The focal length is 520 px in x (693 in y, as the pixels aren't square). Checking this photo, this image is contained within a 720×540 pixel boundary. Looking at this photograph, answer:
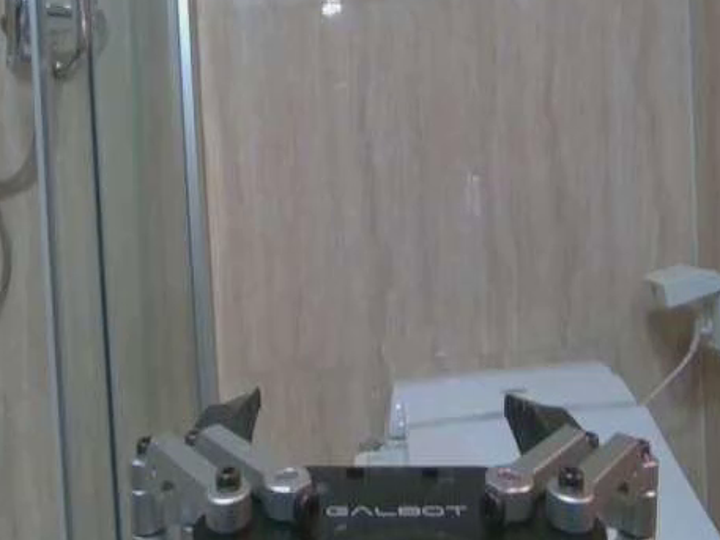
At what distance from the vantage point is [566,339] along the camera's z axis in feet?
3.495

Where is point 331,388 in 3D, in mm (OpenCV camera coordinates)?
(-63, 184, 1075)

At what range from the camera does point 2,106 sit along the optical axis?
3.668 feet

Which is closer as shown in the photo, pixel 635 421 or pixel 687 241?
pixel 635 421

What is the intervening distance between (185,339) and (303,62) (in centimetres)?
51.0

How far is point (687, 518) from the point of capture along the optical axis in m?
0.656

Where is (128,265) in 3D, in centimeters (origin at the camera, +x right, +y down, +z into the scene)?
(-40.0, -0.6, 87.8)

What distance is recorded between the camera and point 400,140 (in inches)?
42.92

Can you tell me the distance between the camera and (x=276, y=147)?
1100 mm

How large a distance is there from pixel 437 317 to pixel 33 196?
0.901 metres

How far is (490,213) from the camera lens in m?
1.080

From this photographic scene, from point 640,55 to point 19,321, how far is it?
140.8 cm

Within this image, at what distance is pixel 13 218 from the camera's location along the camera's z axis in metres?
1.128

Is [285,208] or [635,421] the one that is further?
[285,208]

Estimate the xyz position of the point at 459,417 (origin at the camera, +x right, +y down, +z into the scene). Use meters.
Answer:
(0.156, 0.177, 0.820)

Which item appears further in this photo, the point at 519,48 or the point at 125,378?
the point at 519,48

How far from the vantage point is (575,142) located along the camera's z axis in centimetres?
107.2

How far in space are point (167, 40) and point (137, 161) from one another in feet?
0.749

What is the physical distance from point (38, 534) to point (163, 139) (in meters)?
0.697

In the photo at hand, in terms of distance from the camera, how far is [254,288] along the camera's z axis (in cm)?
109.0

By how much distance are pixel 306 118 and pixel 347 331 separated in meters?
0.354
